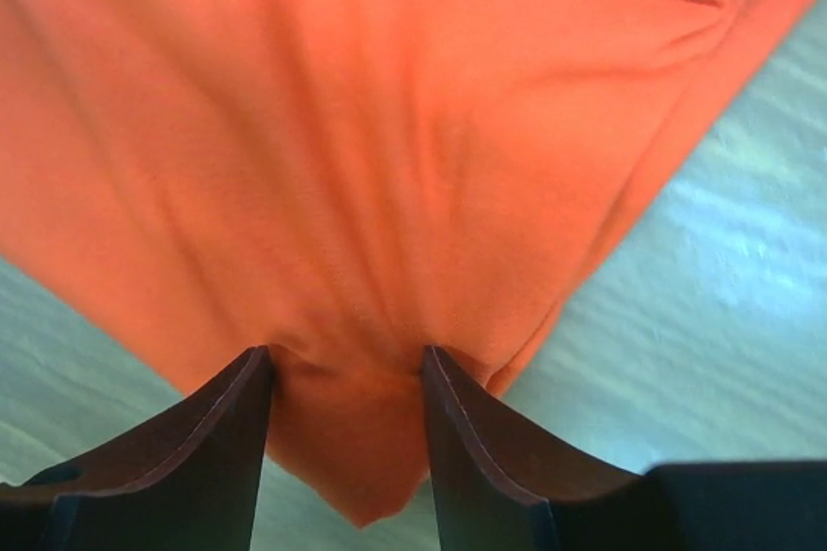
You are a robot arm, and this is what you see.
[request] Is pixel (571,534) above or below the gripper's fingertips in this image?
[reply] Below
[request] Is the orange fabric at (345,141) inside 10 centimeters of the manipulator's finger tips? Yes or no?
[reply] Yes
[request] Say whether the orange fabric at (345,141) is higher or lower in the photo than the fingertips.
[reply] Higher
